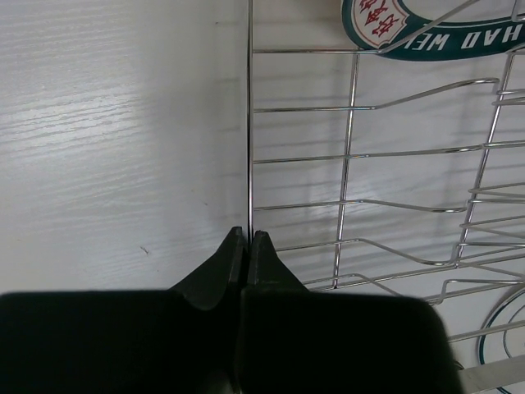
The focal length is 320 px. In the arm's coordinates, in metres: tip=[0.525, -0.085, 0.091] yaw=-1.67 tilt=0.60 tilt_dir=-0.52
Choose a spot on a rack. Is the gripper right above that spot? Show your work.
Rack: pixel (507, 96)
Going straight down, the gripper lands at: (225, 189)
Offset right in the picture ~ 0.220 m
Offset up in the picture ~ 0.059 m
Picture right, in the arm's axes = (cos(yaw), sin(yaw)) = (cos(-1.67), sin(-1.67)) = (-0.099, -0.995)
Picture up, in the arm's axes = (-sin(yaw), cos(yaw)) = (0.995, -0.099)
Move = offset right * picture right + offset up * picture up = 0.220 * (-0.099, -0.995) + 0.059 * (0.995, -0.099) = (0.037, -0.225) m
New position = tip + move = (0.525, -0.085) + (0.037, -0.225) = (0.562, -0.310) m
Distance to move = sqrt(0.037**2 + (-0.225)**2) = 0.228 m
Lined up (within 0.02 m)? 0.228 >= 0.02, so no
